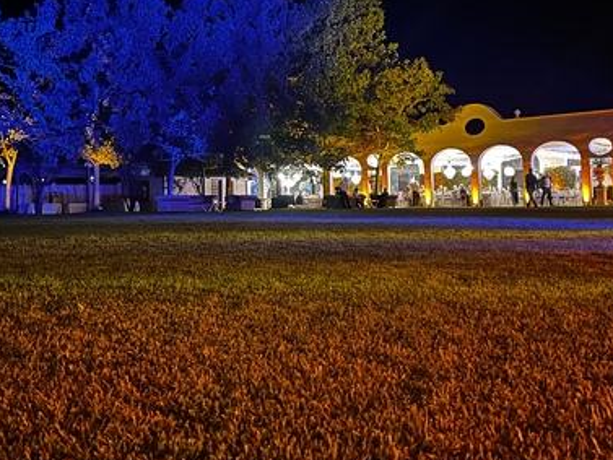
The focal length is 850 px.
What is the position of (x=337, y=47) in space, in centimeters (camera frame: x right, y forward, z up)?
(139, 3769, 822)

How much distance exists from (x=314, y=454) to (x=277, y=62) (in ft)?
116

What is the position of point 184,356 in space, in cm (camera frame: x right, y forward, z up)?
(-64, 449, -66)

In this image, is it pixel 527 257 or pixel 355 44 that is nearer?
pixel 527 257

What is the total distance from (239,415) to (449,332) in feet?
7.16

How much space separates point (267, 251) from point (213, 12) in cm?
2747

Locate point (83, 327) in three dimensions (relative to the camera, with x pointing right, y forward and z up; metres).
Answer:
(-1.44, 5.50, -0.63)

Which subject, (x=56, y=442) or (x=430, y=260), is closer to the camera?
(x=56, y=442)

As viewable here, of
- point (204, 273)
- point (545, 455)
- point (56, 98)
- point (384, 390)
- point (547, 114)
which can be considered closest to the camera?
point (545, 455)

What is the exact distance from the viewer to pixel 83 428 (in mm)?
3149

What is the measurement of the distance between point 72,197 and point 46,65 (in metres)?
11.6

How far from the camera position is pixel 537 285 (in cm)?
765

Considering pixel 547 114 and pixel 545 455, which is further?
pixel 547 114

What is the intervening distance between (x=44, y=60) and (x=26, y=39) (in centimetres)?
114

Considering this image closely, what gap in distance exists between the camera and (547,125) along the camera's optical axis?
151ft

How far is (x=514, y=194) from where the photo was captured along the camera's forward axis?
143 feet

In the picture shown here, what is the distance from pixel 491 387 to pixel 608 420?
1.99ft

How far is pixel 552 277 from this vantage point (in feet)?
27.3

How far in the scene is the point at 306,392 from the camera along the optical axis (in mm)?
3663

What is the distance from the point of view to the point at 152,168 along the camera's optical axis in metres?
45.6

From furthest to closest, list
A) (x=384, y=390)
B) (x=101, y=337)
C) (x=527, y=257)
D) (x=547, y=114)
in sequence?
(x=547, y=114), (x=527, y=257), (x=101, y=337), (x=384, y=390)

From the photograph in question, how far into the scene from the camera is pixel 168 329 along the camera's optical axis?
17.7 ft

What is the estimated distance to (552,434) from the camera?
3.01 m
